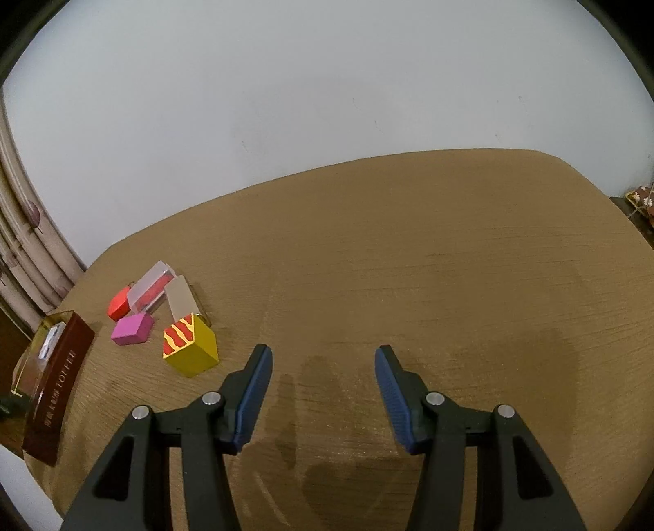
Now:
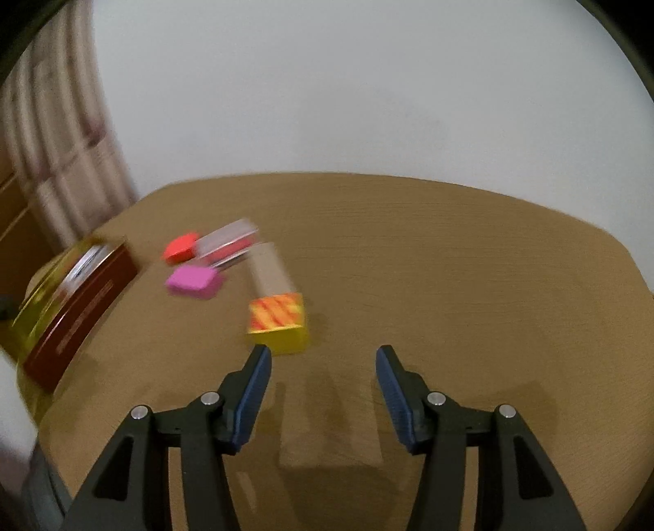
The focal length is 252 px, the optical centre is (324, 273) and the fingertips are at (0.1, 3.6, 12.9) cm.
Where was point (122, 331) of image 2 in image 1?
[92, 389]
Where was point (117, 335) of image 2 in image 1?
[90, 394]
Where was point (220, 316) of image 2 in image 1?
[155, 353]
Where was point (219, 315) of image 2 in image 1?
[154, 352]
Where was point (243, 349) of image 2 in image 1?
[181, 377]
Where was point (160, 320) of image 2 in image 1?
[115, 370]
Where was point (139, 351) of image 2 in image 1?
[106, 400]
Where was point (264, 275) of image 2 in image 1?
[173, 304]
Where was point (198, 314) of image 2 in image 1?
[139, 357]
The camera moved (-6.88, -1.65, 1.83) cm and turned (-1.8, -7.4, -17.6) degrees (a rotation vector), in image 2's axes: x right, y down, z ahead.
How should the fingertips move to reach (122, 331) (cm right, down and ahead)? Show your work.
In image 1: (92, 389)
Lens distortion: too large to triangulate
Estimated depth ≈ 20.8 cm
Right of the camera ≈ -22.4 cm
Down from the camera ≈ 6.5 cm
From the fingertips = (right, down, depth) - fingertips = (-22.4, 6.5, 20.8) - (0.1, 3.6, 12.9) = (-22.5, 2.9, 7.9) cm
Would the fingertips close on that exact spot? no
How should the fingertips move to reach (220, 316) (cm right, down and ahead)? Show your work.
In image 1: (155, 353)
Lens distortion: too large to triangulate
Estimated depth ≈ 21.4 cm
Right of the camera ≈ -9.4 cm
Down from the camera ≈ 3.9 cm
From the fingertips = (right, down, depth) - fingertips = (-9.4, 3.9, 21.4) - (0.1, 3.6, 12.9) = (-9.5, 0.3, 8.5) cm
Would the fingertips close on that exact spot? no
